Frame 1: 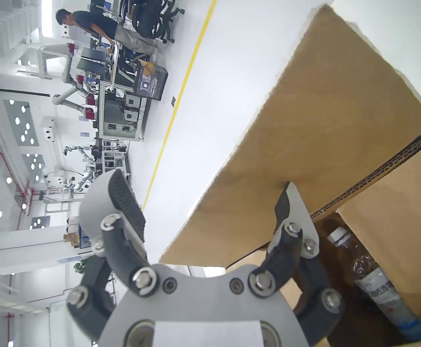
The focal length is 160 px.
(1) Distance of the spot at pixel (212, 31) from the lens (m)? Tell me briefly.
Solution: It's roughly 1.51 m from the lens.
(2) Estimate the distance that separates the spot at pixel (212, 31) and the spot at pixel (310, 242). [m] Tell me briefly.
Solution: They're about 2.05 m apart.
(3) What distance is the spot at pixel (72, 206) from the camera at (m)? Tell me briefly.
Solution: Depth: 4.89 m.
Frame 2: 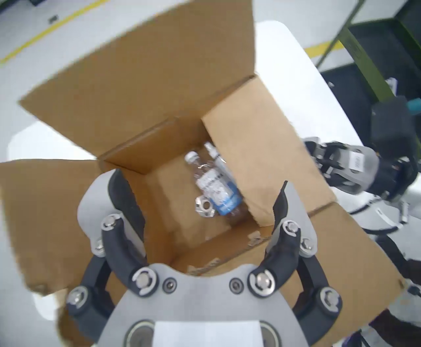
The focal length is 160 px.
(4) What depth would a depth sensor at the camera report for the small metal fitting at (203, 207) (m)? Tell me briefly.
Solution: Its depth is about 0.37 m.
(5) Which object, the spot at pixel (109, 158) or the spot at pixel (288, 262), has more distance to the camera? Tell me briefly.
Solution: The spot at pixel (109, 158) is deeper.
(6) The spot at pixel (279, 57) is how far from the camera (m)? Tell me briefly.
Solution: About 0.43 m from the camera.
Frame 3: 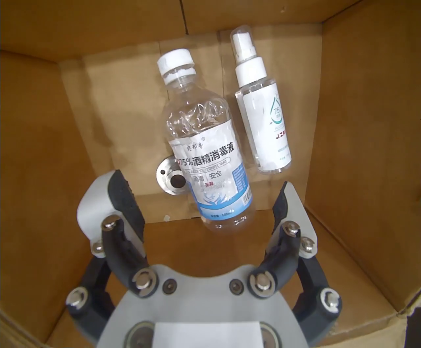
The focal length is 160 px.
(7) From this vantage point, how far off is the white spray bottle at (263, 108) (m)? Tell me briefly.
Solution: I'd estimate 0.15 m.
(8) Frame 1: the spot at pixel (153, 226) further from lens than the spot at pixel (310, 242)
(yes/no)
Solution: Yes
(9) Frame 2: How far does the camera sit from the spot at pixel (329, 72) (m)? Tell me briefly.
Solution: Maybe 0.94 m.
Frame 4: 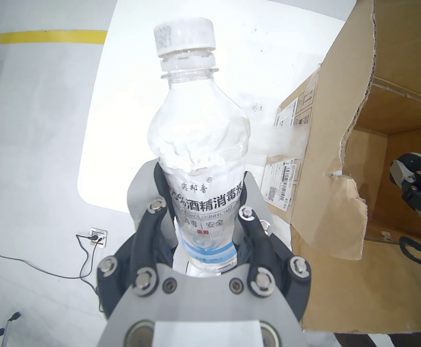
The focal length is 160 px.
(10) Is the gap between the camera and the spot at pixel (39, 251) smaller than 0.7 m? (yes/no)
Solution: No
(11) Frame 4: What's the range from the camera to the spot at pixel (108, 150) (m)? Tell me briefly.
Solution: It's about 0.39 m away.
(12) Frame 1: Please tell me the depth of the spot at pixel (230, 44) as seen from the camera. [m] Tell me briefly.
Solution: Depth: 1.32 m.
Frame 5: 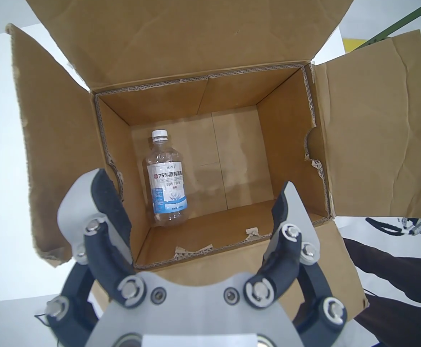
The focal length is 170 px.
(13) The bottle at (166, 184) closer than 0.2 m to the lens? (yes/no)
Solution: No
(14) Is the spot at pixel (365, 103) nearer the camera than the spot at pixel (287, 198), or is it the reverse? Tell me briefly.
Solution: I'd say the spot at pixel (287, 198).
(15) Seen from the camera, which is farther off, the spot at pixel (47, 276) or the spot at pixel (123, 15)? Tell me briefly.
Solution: It's the spot at pixel (47, 276).
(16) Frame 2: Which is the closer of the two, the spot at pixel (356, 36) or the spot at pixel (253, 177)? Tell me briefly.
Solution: The spot at pixel (253, 177) is closer.
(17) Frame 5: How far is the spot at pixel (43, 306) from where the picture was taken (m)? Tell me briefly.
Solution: Around 0.83 m.
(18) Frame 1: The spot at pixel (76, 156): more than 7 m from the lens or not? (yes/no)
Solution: No
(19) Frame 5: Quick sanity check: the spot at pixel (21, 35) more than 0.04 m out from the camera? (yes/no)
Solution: Yes
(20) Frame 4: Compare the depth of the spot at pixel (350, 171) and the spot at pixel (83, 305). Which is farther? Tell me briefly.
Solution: I think the spot at pixel (83, 305).
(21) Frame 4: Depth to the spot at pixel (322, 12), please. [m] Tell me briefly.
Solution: The camera is 0.40 m from the spot at pixel (322, 12).
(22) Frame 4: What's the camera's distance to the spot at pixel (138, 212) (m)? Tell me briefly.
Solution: Estimated at 0.10 m.
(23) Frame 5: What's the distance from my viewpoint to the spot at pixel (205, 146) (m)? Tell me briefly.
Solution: About 0.38 m from the camera.
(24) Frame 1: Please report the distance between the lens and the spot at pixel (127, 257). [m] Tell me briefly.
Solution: 0.07 m or so.
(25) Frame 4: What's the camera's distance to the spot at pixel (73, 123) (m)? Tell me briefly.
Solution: The spot at pixel (73, 123) sits about 0.99 m away.
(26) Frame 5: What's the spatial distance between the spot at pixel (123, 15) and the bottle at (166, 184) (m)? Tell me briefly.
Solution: Somewhere around 0.23 m.
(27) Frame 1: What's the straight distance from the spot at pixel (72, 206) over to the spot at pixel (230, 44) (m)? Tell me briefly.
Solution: 6.16 m or so.
